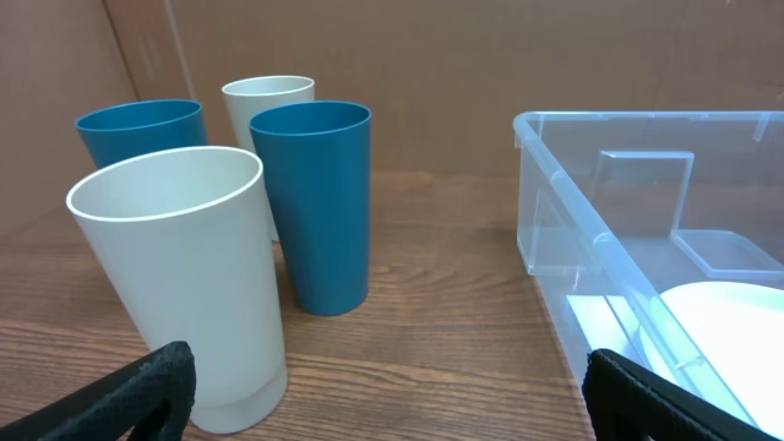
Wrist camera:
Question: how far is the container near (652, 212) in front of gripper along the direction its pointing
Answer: approx. 31.2 centimeters

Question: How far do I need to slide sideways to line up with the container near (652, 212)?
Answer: right by 27.5 centimeters

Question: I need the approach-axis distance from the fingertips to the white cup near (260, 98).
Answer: approx. 30.1 centimeters

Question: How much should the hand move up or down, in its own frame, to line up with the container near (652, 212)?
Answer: down by 10.4 centimeters

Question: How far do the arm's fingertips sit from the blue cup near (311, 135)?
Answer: approx. 19.0 centimeters

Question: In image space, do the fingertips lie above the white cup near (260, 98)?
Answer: no

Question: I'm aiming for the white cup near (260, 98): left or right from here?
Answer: left

